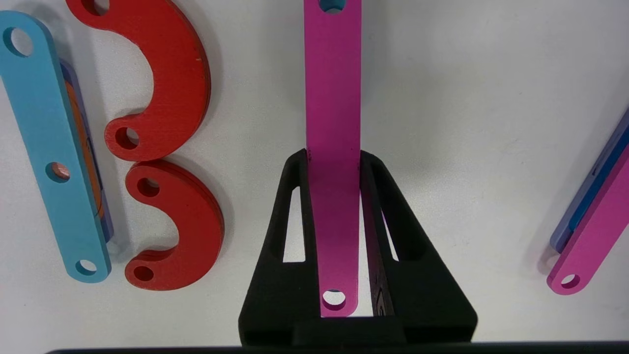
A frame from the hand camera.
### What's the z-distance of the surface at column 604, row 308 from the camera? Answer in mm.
186 mm

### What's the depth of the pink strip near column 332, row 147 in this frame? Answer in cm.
11.4 cm

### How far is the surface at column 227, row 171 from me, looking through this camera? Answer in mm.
146 mm

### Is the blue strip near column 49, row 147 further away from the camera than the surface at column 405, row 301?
Yes

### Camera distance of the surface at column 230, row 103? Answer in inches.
5.3 in

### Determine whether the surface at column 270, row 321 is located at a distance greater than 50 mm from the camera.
Yes

